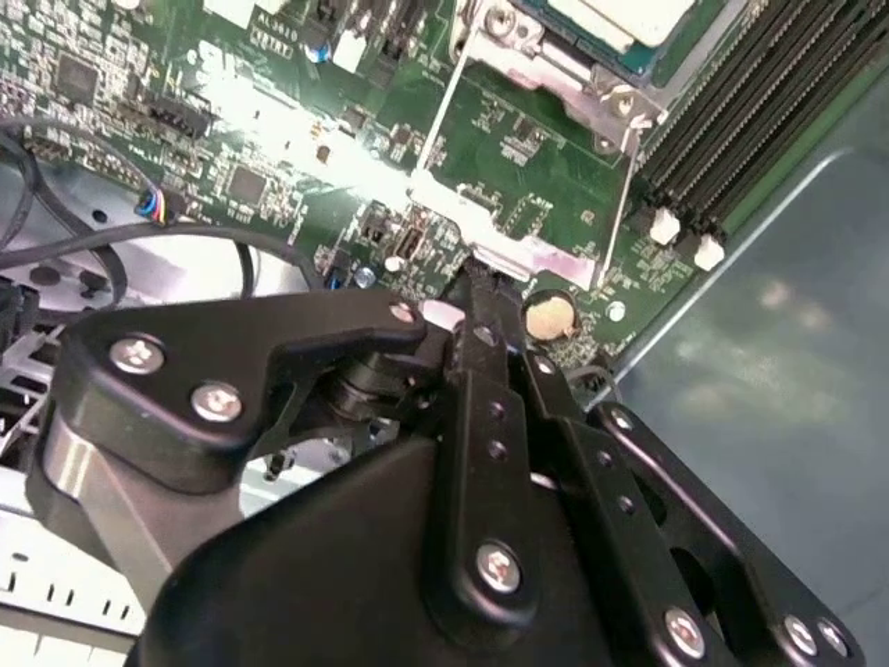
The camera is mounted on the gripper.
### Can you estimate how far the chip at (75,77) is from the green motherboard at (300,159) in centimetres? Leave out the unit.
7.2

### Do you know how wide the chip at (75,77) is in centimetres? Leave out the unit.
1.2

### what depth is the green motherboard at
Measure in centimetres. Leave out the unit.
18.7

